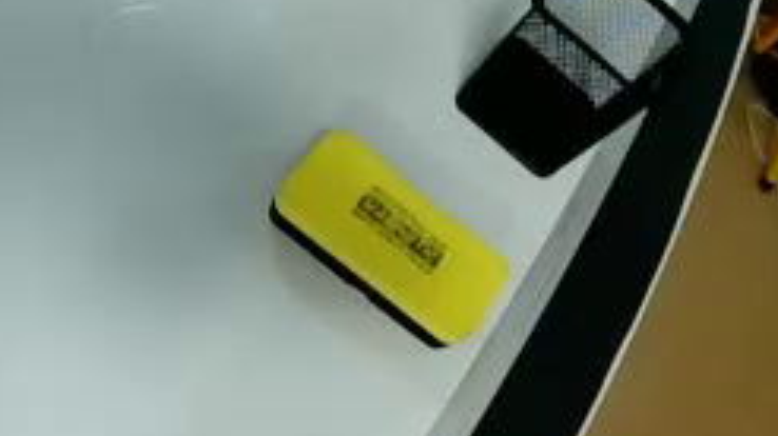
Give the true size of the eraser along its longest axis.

11.2 cm

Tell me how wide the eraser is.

5.4 cm

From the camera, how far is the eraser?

30.1 cm

